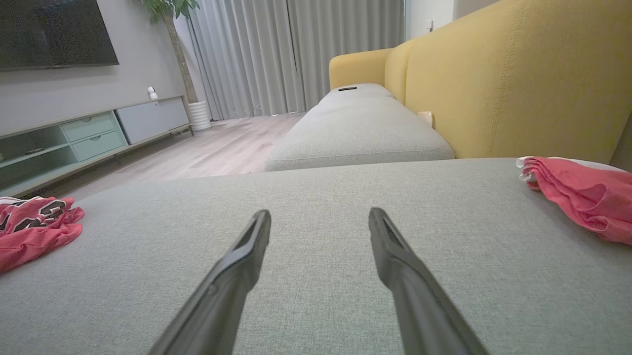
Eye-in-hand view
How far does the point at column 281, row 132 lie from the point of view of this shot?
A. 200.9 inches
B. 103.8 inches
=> B
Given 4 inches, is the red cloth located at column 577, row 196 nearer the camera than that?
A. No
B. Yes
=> A
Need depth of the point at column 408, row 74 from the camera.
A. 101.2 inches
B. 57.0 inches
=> B
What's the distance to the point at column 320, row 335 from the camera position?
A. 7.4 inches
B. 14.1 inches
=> A
